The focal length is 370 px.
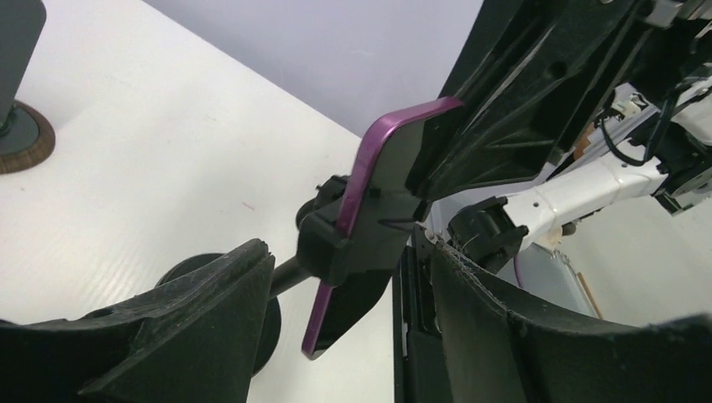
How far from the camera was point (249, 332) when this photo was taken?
12.1 centimetres

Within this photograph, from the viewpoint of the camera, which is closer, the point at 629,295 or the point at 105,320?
the point at 105,320

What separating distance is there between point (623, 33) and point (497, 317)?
6.25 inches

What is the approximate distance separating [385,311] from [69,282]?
31.5 cm

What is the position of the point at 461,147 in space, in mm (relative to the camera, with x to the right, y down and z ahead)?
(46, -27, 168)

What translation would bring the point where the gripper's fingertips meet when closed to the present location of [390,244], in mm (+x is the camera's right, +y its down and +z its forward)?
(19, 3, 28)

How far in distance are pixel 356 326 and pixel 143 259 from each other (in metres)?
0.223

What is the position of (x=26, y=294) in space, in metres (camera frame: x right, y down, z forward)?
(-0.232, 0.062, 0.250)

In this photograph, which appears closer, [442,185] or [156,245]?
[442,185]

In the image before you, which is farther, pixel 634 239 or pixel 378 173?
pixel 634 239

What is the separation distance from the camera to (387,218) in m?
0.160

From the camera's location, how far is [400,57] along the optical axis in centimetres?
63.8

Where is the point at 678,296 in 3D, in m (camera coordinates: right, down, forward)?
(1.635, 0.469, 1.852)

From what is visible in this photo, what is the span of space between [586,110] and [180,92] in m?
0.467

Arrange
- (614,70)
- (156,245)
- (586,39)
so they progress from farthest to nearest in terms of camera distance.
1. (156,245)
2. (614,70)
3. (586,39)

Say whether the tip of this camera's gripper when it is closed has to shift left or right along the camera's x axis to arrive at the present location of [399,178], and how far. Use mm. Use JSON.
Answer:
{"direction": "right", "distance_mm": 20}

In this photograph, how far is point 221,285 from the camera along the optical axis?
3.83 inches

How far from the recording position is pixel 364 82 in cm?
66.9

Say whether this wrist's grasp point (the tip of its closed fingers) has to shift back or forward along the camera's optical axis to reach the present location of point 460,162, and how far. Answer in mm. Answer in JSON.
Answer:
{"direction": "forward", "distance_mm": 20}

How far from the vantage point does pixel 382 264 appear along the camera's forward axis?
18.2 centimetres

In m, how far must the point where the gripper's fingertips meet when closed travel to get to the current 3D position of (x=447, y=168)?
0.059

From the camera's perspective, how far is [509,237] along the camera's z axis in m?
0.429

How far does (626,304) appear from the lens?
2010 mm

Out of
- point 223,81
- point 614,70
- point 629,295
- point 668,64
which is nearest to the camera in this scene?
point 614,70

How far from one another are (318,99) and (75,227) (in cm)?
47.5

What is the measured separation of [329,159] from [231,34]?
282 mm

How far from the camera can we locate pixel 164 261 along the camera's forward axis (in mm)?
322
